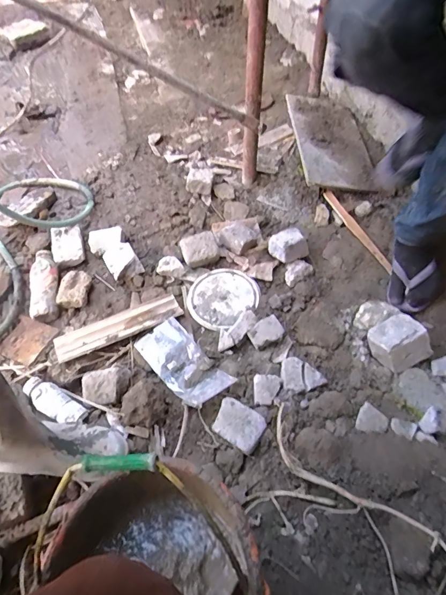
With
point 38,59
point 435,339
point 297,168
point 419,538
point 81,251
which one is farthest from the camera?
point 38,59

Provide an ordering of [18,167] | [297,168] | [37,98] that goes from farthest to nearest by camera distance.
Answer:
[37,98]
[18,167]
[297,168]

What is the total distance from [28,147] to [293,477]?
140.5cm

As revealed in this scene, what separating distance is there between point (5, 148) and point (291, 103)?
1.034 metres

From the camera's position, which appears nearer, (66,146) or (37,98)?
(66,146)

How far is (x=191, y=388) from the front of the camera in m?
0.784

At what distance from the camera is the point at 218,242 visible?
1034mm

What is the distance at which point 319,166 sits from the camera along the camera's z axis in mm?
1096

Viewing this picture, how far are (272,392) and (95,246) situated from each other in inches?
23.25

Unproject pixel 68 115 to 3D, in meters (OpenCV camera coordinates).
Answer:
(-0.616, -0.725, 1.521)

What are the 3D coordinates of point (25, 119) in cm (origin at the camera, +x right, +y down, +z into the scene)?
(-76.8, -69.5, 148.9)

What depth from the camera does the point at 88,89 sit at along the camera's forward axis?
5.452 ft

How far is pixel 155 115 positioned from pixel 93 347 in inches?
41.40

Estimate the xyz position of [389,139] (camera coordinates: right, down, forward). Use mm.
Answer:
(499, -473, 1144)

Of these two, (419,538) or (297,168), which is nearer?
(419,538)

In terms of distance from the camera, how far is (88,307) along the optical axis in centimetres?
92.6

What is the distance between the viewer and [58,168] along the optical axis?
1296mm

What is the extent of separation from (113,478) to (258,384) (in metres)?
0.346

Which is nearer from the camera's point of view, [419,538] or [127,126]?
[419,538]

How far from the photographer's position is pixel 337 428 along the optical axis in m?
0.727

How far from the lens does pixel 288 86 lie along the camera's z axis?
5.049 ft

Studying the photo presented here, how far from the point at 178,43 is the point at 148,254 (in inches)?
56.21

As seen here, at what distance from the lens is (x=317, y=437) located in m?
0.701
